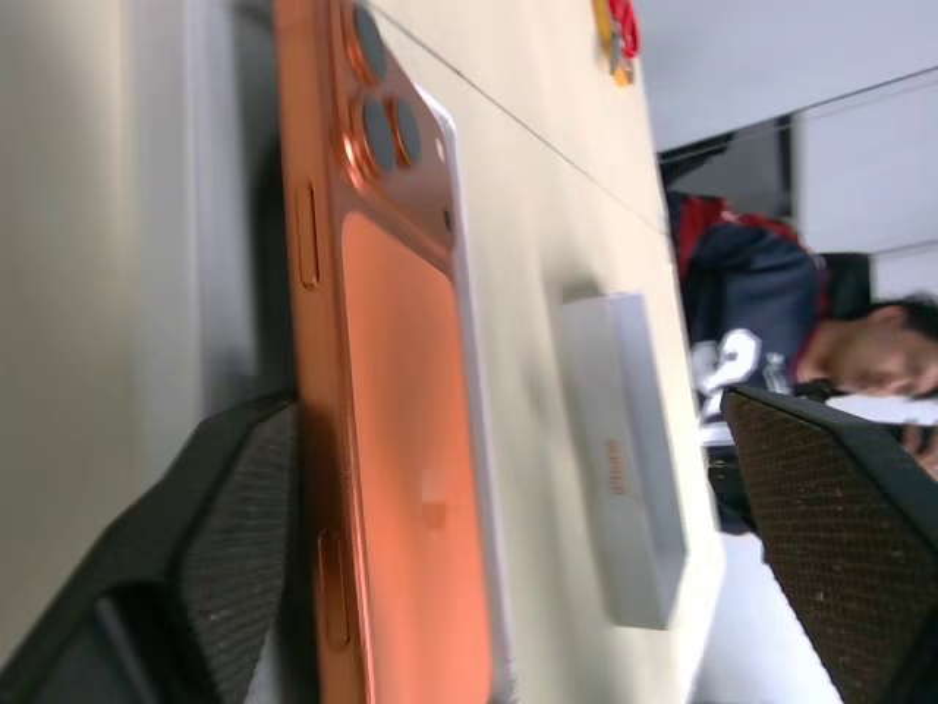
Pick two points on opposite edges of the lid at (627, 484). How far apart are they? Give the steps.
Physical size ~ 19.3 cm
Edges: (595, 297), (653, 628)
Size in the image = sqrt((653 - 595)**2 + (628 - 297)**2) = 336 px
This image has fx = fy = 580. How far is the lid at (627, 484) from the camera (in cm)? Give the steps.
Distance from the camera = focal length * physical size / size in the image = 580 * 19.3 / 336 = 33.3 cm
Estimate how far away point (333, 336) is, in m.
0.101
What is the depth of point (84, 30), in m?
0.107
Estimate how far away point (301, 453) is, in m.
0.090
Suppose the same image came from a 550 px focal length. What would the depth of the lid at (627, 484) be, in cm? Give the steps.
Distance from the camera = focal length * physical size / size in the image = 550 * 19.3 / 336 = 31.6 cm
